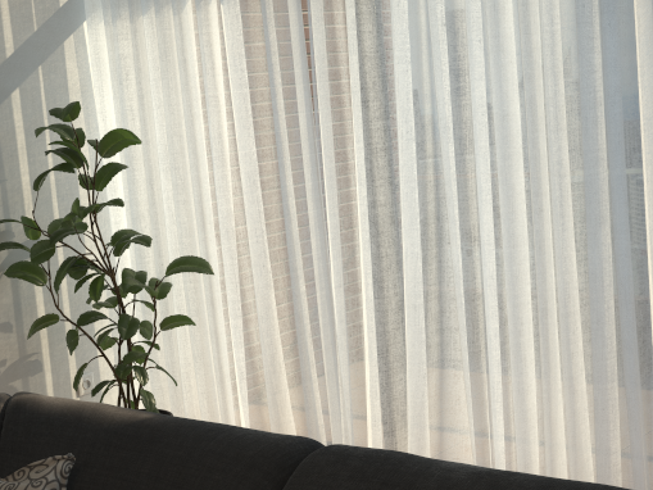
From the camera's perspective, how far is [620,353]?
3.36m

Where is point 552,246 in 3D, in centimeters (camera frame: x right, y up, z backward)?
(67, -1, -340)

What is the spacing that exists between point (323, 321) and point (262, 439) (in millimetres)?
1759

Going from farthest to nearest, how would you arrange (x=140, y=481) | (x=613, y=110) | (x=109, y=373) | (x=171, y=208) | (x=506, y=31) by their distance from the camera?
(x=109, y=373)
(x=171, y=208)
(x=506, y=31)
(x=613, y=110)
(x=140, y=481)

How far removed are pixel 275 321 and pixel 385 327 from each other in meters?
0.53

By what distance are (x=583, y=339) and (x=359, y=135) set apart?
0.95 meters

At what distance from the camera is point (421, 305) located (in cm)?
367

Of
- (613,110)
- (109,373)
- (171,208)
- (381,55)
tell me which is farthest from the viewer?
(109,373)

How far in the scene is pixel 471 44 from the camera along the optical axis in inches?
135

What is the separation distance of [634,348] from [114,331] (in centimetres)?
228

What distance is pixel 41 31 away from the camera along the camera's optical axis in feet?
14.4

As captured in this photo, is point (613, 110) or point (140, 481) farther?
point (613, 110)

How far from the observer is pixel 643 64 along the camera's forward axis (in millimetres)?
3076

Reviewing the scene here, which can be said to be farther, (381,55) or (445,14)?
(381,55)

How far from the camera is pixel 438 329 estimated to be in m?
3.74

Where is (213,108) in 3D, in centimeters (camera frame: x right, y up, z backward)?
(-41, 49, -408)

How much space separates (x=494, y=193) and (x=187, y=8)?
4.66 feet

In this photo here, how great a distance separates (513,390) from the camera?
3496mm

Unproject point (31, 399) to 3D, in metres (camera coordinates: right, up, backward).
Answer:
(-0.68, -0.36, -2.60)

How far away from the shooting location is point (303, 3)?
417 centimetres

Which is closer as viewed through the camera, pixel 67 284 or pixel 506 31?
pixel 506 31

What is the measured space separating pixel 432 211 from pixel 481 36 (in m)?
0.59

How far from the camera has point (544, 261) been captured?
3360 millimetres
